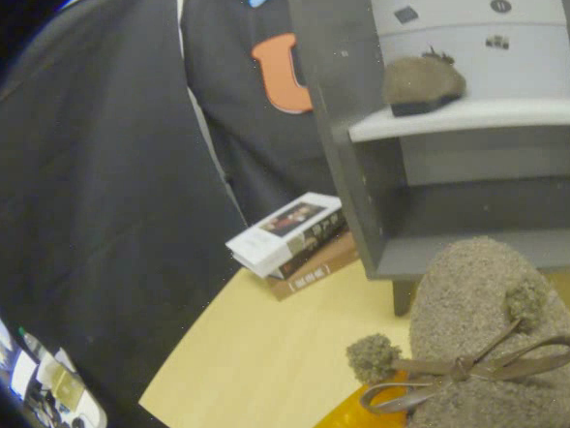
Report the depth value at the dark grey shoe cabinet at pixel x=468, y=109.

about 0.308 metres

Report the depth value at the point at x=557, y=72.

about 0.323 metres

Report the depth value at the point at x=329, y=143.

about 0.345 metres

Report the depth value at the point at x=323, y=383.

about 0.395 metres

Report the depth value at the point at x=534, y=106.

about 0.263 metres

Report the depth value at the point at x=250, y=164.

about 1.000 metres

